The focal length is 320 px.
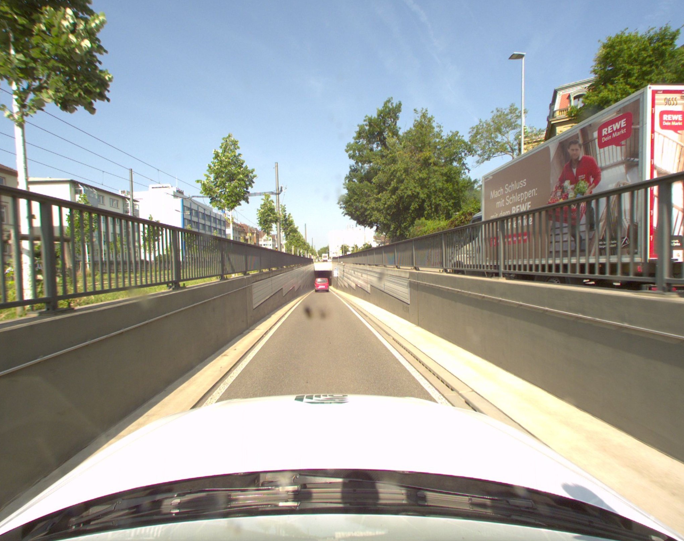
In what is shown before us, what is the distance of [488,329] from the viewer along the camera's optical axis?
5.53m

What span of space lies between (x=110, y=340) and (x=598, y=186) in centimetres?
674

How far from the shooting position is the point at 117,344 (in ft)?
10.5

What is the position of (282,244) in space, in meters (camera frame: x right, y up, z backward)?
(-5.64, 2.33, -29.81)

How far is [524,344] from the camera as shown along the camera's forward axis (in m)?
4.59

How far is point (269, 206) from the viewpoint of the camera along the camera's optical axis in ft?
76.4

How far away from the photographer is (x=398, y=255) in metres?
12.5

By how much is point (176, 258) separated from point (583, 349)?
551 cm

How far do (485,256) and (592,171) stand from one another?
6.34 ft

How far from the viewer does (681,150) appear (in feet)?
13.3

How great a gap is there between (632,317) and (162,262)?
5.49m

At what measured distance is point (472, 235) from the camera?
650 centimetres

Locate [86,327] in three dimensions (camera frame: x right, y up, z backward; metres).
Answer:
(-2.31, -0.51, -2.74)

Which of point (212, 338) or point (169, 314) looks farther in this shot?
point (212, 338)

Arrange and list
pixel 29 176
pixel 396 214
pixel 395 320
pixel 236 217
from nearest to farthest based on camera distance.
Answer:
pixel 29 176 → pixel 395 320 → pixel 236 217 → pixel 396 214

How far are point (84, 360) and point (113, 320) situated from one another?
554 millimetres

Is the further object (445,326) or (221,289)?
(445,326)

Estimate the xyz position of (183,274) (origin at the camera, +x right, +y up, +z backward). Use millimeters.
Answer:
(-2762, -70, -5432)

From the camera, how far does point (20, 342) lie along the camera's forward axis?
2.13 metres

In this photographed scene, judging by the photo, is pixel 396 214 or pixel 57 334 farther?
pixel 396 214

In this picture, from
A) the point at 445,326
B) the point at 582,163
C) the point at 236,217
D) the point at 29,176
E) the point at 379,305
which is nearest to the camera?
the point at 29,176

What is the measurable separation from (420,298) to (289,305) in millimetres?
9581

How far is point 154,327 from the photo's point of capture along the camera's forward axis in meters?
3.95
